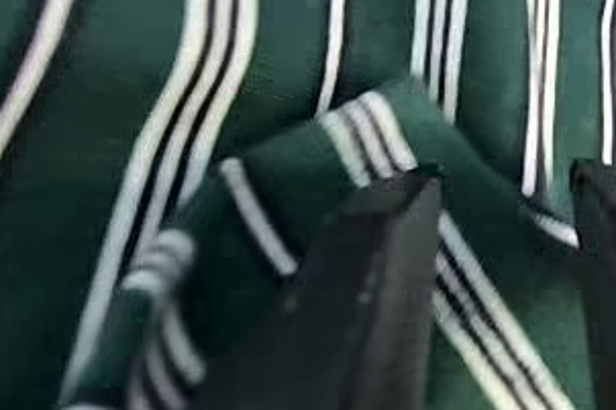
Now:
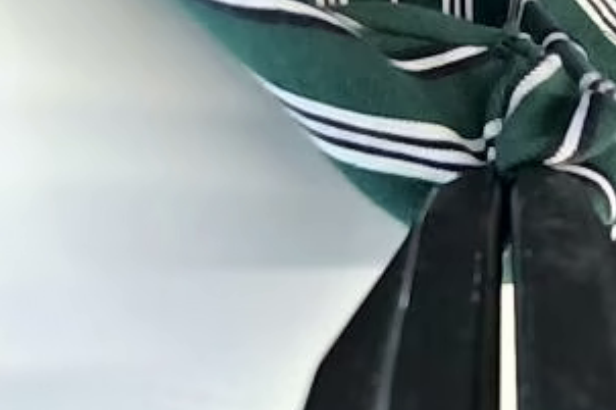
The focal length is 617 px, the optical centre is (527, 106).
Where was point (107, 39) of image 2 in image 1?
out of view
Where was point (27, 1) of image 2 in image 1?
out of view
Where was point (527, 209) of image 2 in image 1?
on the gripper
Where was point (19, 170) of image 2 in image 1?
out of view
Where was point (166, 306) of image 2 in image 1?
out of view
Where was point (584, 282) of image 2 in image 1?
on the gripper
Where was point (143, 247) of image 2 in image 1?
out of view
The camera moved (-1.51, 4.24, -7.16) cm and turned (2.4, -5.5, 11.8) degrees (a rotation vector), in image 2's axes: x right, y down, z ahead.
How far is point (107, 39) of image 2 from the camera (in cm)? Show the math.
Same point in image 1: out of view, so can't triangulate
Depth by eye ≈ 13.1 cm
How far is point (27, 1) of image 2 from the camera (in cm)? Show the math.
Same point in image 1: out of view, so can't triangulate
Depth by eye ≈ 12.8 cm
